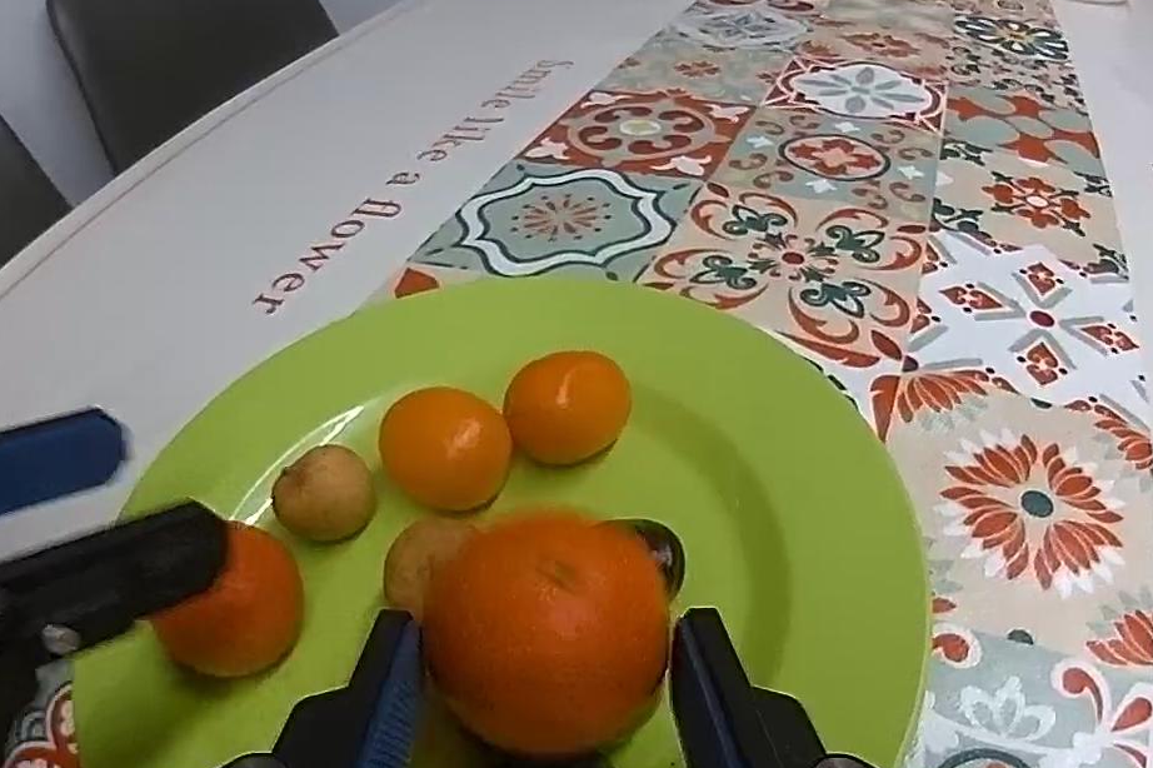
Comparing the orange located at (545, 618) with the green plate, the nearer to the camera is the orange.
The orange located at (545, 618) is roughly 3.7 cm across.
